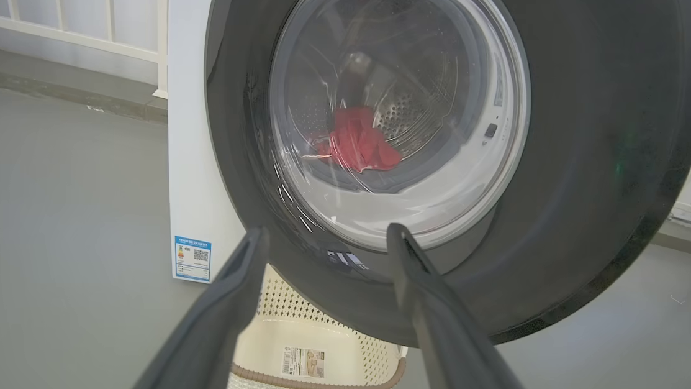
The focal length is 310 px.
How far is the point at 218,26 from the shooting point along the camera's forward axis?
33.4 cm

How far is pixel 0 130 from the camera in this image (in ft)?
2.598

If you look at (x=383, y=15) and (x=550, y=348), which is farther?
(x=550, y=348)

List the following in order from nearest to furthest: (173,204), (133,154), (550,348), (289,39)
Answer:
(289,39)
(173,204)
(550,348)
(133,154)

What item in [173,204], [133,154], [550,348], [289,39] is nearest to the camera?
[289,39]

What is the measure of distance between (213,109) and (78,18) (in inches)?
38.73

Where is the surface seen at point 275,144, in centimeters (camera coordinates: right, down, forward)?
(-10.1, -7.2, 43.2)

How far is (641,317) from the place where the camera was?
950 mm

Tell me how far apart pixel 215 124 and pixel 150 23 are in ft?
2.764

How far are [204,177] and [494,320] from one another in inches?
16.70

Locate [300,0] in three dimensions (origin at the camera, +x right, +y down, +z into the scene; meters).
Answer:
(-0.055, -0.236, 0.352)

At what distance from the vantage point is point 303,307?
23.52 inches

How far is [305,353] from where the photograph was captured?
1.812 ft

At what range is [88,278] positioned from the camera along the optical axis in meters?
0.538

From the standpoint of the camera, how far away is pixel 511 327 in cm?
26.9

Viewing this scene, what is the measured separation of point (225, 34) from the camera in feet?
1.103

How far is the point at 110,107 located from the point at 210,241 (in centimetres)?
83.7

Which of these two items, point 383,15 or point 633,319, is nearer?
point 383,15

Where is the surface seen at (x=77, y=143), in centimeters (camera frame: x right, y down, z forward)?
(-80.4, -15.1, 85.3)

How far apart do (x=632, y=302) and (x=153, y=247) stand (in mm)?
1445

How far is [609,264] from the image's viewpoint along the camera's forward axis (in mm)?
215

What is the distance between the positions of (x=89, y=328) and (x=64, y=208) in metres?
0.340
